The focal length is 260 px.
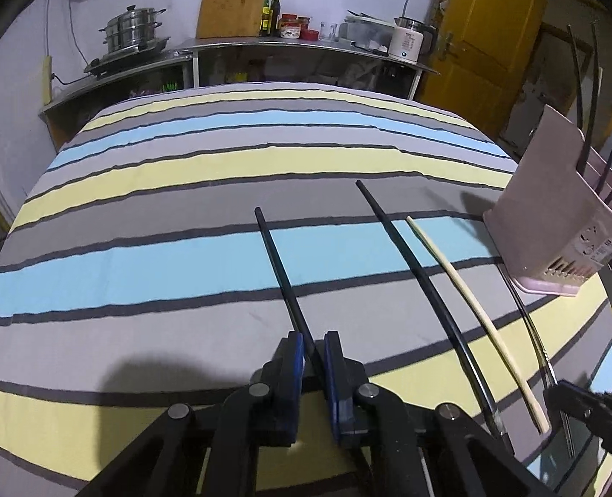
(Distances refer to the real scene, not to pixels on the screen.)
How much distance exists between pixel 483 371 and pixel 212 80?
143.3 cm

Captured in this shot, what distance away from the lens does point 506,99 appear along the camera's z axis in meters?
1.230

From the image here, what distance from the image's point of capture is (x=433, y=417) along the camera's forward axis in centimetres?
6.1

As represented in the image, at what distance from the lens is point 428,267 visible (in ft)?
0.545

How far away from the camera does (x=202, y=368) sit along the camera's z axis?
11.1 cm

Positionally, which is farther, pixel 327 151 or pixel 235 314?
pixel 327 151

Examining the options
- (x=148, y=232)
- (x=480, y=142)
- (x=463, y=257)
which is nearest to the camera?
(x=148, y=232)

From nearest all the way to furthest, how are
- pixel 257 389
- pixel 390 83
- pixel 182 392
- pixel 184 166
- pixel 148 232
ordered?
1. pixel 257 389
2. pixel 182 392
3. pixel 148 232
4. pixel 184 166
5. pixel 390 83

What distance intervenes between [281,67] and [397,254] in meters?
1.384

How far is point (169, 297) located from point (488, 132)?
2169 mm

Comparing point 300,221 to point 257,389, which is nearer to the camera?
point 257,389

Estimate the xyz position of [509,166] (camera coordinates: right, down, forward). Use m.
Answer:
(0.357, -0.156, 0.344)

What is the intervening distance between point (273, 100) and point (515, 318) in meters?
0.381

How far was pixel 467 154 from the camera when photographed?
0.319 metres

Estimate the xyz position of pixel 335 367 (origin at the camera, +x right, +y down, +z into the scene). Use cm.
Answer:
(1.1, 4.3, 8.8)

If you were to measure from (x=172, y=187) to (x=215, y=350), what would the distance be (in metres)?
0.139

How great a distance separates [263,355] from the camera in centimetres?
11.9

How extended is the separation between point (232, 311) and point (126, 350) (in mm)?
65

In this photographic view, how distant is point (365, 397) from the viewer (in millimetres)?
71

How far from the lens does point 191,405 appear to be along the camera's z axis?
0.098 meters

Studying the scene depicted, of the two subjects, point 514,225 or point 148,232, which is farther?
point 514,225

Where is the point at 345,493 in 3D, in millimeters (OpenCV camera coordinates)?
(17, 110, 78)

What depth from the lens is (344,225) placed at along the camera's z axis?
0.594 ft
